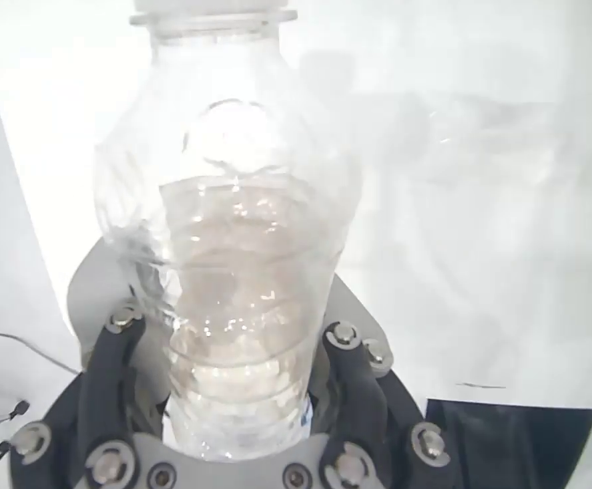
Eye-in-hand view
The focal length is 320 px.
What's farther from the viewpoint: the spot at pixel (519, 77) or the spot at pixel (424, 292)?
The spot at pixel (424, 292)
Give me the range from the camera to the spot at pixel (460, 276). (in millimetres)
Approx. 232 mm
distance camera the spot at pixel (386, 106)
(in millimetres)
Approx. 193 mm
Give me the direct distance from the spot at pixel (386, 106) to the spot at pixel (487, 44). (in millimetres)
Approx. 57 mm
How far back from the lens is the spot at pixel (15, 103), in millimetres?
Approx. 193 mm
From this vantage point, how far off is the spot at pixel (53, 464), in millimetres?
Approx. 57 mm
